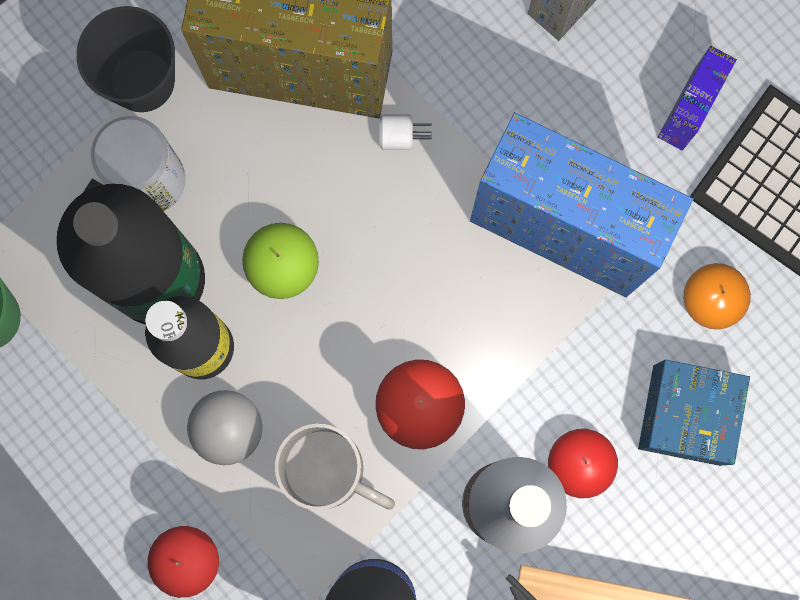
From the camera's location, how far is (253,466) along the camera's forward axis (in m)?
1.469

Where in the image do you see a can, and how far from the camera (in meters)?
[138,159], 1.378 meters

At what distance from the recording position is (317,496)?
4.795 ft

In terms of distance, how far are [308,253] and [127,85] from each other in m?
0.244

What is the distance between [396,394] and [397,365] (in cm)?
7.5

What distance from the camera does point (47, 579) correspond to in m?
2.053

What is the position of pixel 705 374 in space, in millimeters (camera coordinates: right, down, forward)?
(266, 65, 1410)

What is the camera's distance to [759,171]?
148.4 cm

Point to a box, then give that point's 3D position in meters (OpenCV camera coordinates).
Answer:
(694, 413), at (0.256, 0.099, 1.406)

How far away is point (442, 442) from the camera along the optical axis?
1.428 m

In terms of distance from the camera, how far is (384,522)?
1.463m

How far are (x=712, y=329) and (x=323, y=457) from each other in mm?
375

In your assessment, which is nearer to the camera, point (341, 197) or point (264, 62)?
point (264, 62)

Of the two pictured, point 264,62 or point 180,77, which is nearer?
point 264,62

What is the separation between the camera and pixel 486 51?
151.5 centimetres

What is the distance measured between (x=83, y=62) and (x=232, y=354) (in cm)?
29.3

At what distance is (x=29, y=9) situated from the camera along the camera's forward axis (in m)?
1.520

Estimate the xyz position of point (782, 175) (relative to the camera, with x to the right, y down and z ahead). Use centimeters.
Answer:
(35.2, -11.4, 148.7)
